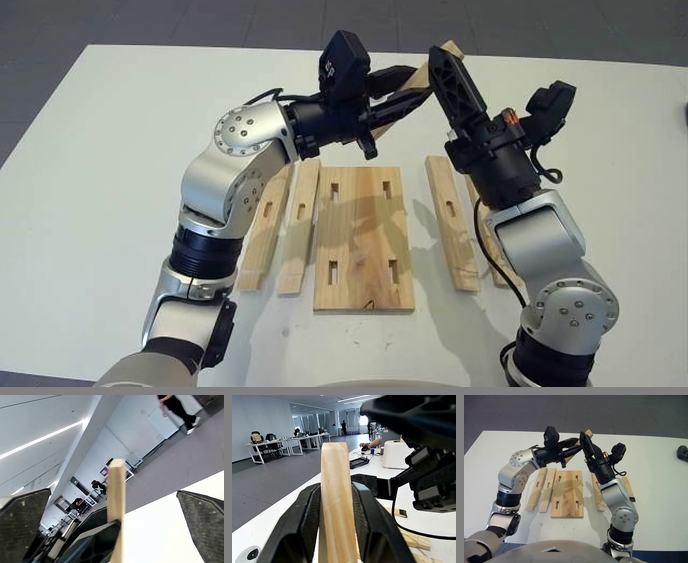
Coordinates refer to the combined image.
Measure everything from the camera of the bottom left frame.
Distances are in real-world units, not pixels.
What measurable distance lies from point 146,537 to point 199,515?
426mm

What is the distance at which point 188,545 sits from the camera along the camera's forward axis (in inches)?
11.94

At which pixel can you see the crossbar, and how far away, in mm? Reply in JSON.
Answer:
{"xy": [116, 509], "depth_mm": 121}

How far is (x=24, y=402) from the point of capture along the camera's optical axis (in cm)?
228.3

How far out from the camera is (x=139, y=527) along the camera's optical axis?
0.528 meters

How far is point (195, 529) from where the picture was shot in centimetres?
7.3

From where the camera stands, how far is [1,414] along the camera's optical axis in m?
2.128

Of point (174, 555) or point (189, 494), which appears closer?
point (189, 494)

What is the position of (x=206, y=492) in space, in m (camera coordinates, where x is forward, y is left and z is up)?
(0.382, -0.279, -0.039)

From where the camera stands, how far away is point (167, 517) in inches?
17.26

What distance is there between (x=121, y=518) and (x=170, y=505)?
411 millimetres

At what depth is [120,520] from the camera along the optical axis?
0.395ft

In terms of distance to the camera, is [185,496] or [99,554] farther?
[99,554]

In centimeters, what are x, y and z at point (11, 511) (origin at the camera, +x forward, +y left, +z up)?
(6.1, 4.6, -1.5)

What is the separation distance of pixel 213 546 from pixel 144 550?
40.3 centimetres

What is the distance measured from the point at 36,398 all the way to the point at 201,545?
10.072 ft

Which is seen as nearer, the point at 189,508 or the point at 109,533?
the point at 189,508

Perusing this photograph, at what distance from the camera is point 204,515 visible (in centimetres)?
6.6
